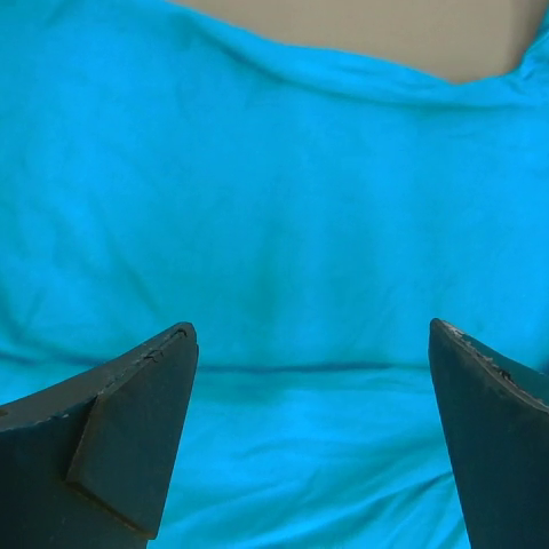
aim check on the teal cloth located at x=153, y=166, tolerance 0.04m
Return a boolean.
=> false
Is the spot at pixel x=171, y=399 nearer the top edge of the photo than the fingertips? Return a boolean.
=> false
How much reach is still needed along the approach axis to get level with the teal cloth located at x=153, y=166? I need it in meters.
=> roughly 0.109m
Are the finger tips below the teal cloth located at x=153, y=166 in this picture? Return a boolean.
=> true
